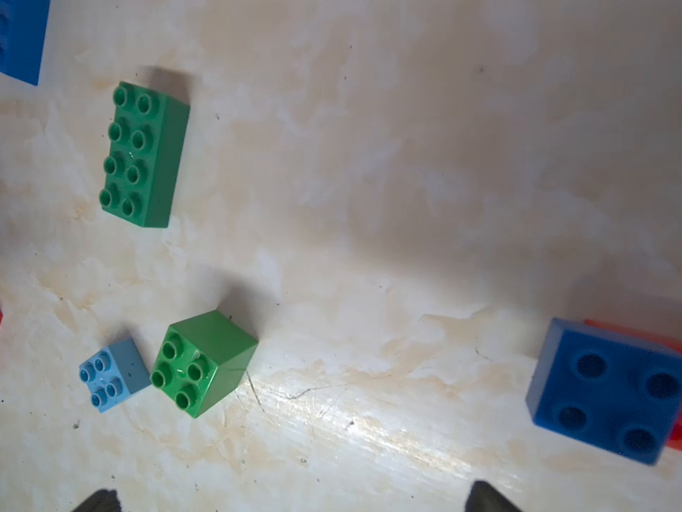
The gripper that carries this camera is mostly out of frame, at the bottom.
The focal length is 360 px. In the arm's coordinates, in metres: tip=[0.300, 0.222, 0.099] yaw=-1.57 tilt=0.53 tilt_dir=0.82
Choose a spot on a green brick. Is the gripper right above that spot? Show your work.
Green brick: pixel (150, 118)
Spot straight below the gripper: (366, 396)
Gap right in the image ≈ -0.107 m
Gap up in the image ≈ 0.127 m
Image right, in the arm's axes = (cos(yaw), sin(yaw)) = (cos(-1.57), sin(-1.57)) = (0.001, -1.000)
Image up, in the arm's axes = (-sin(yaw), cos(yaw)) = (1.000, 0.001)
Move = gap right × image right + gap up × image up = -0.107 × (0.001, -1.000) + 0.127 × (1.000, 0.001) = (0.127, 0.107) m
Goal = tip + move = (0.300, 0.222) + (0.127, 0.107) = (0.427, 0.329) m
Distance to move = √(0.127² + 0.107²) = 0.166 m
Lined up (within 0.02 m)? 0.166 ≥ 0.02, so no
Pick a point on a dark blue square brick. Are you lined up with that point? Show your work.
Dark blue square brick: pixel (610, 383)
Spot straight below the gripper: (366, 396)
Gap right in the image ≈ 0.081 m
Gap up in the image ≈ 0.028 m
Image right, in the arm's axes = (cos(yaw), sin(yaw)) = (cos(-1.57), sin(-1.57)) = (0.001, -1.000)
Image up, in the arm's axes = (-sin(yaw), cos(yaw)) = (1.000, 0.001)
Move = gap right × image right + gap up × image up = 0.081 × (0.001, -1.000) + 0.028 × (1.000, 0.001) = (0.028, -0.081) m
Goal = tip + move = (0.300, 0.222) + (0.028, -0.081) = (0.328, 0.141) m
Distance to move = √(0.028² + (-0.081)²) = 0.086 m
Lined up (within 0.02 m)? 0.086 ≥ 0.02, so no
